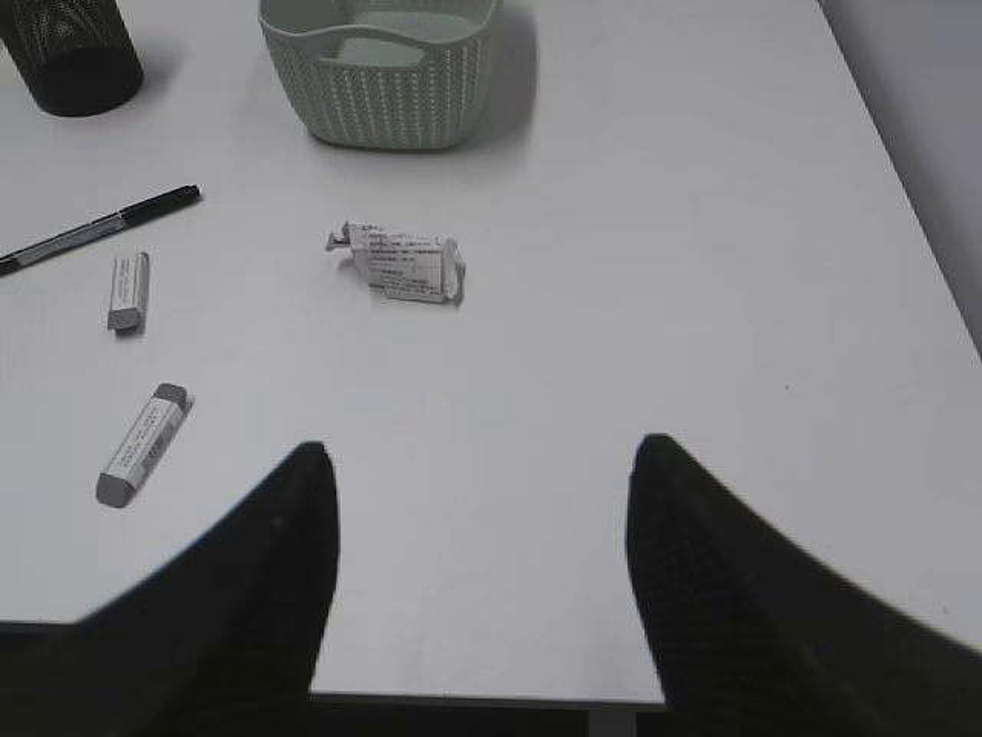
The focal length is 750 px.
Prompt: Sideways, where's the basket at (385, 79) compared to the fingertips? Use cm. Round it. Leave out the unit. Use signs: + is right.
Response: -6

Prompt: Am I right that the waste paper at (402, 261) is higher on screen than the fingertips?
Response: yes

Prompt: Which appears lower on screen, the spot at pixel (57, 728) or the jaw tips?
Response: the spot at pixel (57, 728)

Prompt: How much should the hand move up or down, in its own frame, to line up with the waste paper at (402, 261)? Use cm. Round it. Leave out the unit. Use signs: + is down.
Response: 6

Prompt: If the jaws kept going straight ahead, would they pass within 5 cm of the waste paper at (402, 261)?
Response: no

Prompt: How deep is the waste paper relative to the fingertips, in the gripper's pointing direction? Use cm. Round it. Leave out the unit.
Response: 31

